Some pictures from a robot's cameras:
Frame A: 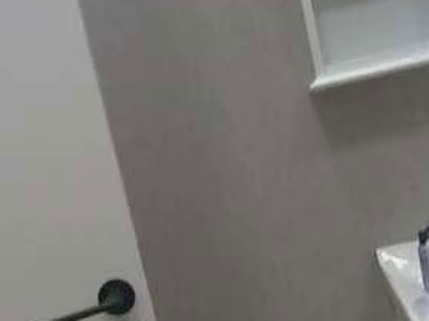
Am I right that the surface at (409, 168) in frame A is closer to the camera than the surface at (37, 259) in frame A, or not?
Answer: No
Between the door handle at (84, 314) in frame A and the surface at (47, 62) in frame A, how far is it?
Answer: 0.336 m
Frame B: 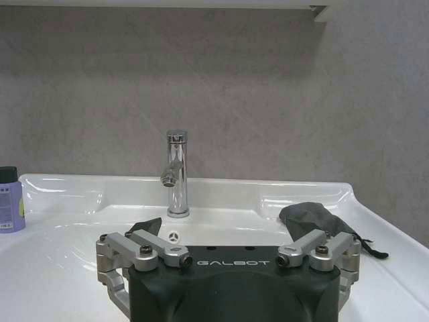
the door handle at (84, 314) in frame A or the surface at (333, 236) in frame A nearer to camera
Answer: The door handle at (84, 314) in frame A
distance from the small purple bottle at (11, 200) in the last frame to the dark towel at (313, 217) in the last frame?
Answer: 0.538 m
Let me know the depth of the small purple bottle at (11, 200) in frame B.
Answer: 0.459 m
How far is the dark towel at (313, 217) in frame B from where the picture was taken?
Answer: 0.463 m
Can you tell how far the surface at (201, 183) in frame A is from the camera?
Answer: 1.328 m
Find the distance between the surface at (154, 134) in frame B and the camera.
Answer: 0.603 m
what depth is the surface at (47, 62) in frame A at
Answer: 0.822 m
